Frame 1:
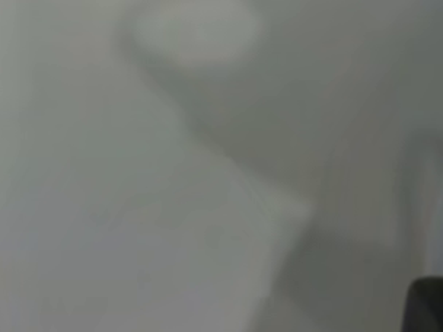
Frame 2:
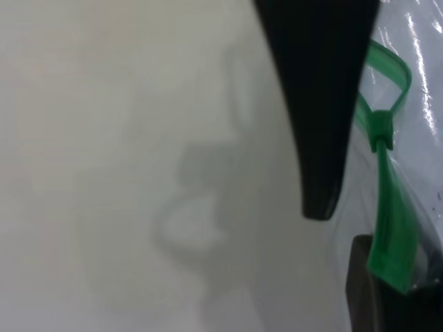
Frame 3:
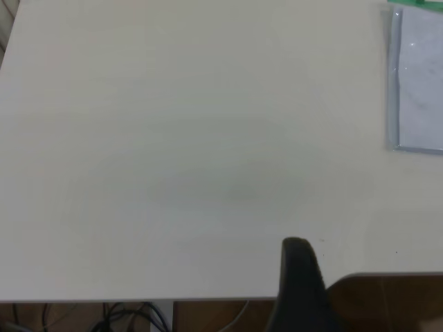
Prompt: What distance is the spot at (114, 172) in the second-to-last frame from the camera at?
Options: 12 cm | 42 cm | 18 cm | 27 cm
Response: 27 cm

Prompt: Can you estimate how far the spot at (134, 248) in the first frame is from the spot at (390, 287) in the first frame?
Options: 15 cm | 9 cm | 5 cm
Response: 9 cm

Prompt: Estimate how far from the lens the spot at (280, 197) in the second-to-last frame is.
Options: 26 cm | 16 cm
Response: 26 cm

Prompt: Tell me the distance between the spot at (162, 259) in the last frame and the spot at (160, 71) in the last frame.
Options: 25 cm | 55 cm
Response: 25 cm

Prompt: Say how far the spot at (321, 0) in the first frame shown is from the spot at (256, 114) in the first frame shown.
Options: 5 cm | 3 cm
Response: 5 cm

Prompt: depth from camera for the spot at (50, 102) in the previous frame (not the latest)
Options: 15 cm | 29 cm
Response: 29 cm

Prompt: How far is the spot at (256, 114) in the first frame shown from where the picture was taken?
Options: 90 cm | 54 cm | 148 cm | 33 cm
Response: 33 cm

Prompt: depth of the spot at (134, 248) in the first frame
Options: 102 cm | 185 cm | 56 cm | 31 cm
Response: 31 cm

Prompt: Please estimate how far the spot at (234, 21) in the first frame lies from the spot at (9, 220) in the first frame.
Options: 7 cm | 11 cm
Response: 11 cm

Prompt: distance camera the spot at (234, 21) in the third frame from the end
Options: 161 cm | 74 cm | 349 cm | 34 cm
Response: 34 cm

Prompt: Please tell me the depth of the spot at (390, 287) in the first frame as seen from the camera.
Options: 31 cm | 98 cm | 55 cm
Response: 31 cm

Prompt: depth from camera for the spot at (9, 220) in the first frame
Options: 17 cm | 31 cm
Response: 31 cm

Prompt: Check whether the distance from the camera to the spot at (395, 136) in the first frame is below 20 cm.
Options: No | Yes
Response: No

